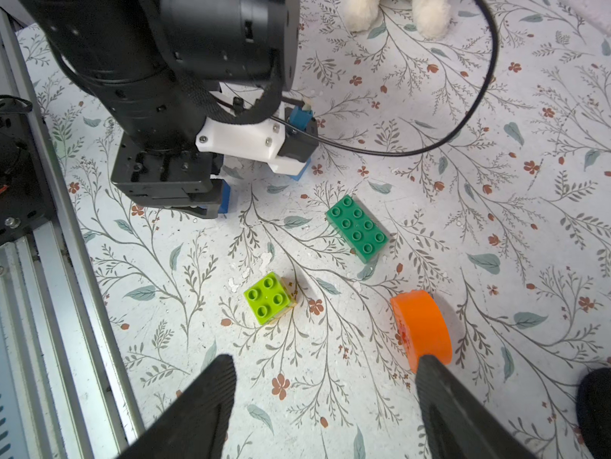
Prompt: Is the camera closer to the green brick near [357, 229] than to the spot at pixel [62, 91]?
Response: yes

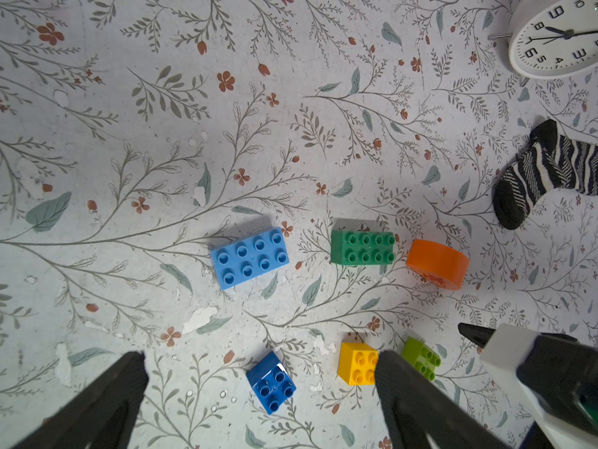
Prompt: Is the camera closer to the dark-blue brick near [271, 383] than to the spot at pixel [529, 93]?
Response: yes

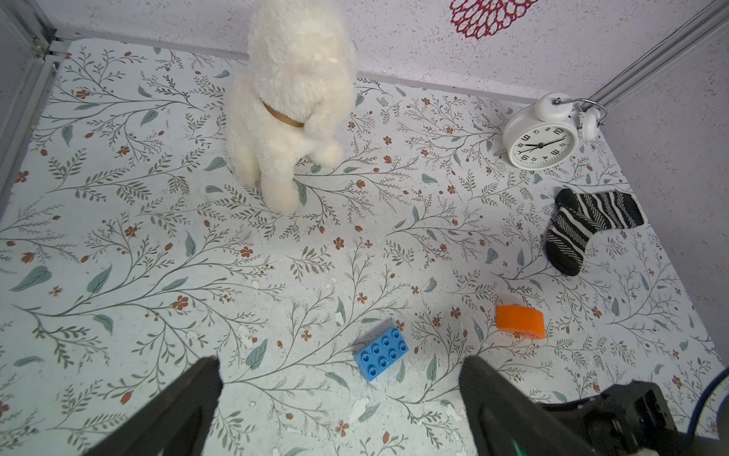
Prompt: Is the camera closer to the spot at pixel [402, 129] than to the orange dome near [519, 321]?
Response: no

